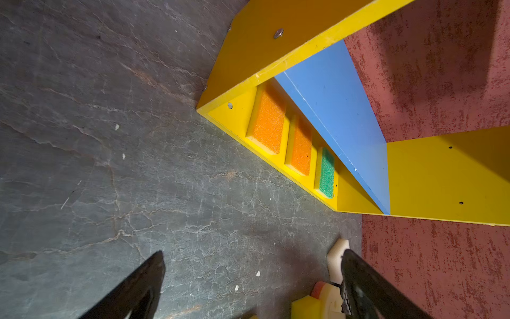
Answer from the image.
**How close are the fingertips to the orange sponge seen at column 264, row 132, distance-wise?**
9.3 in

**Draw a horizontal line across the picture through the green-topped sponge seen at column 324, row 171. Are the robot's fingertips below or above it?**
below

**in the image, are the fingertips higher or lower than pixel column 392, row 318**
higher

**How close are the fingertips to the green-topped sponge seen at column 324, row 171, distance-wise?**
16.5 in

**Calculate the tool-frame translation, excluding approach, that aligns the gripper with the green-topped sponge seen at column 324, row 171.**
right 7.6 in and down 5.9 in

